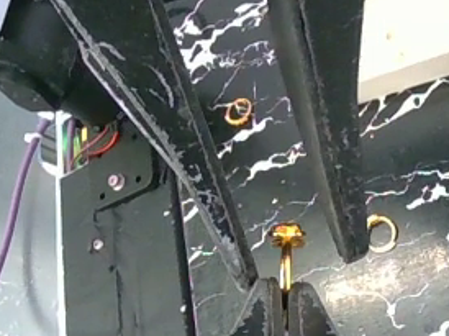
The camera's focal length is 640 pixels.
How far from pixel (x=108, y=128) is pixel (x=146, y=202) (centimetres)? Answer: The 3D distance between pixel (x=146, y=202) and pixel (x=108, y=128) comes to 8.2 cm.
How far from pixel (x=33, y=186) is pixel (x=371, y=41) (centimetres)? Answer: The 3D distance between pixel (x=371, y=41) and pixel (x=33, y=186) comes to 34.8 cm.
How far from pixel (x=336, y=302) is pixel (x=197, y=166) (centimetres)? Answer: The 3D distance between pixel (x=197, y=166) and pixel (x=336, y=302) comes to 30.2 cm.
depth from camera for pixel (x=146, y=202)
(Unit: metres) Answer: Along the camera's viewing axis, pixel (x=146, y=202) is 0.533 m out.
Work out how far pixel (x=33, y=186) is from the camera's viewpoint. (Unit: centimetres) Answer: From the viewpoint of this photo, pixel (x=33, y=186) is 62.6 cm away.
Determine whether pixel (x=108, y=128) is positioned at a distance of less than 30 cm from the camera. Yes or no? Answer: No.
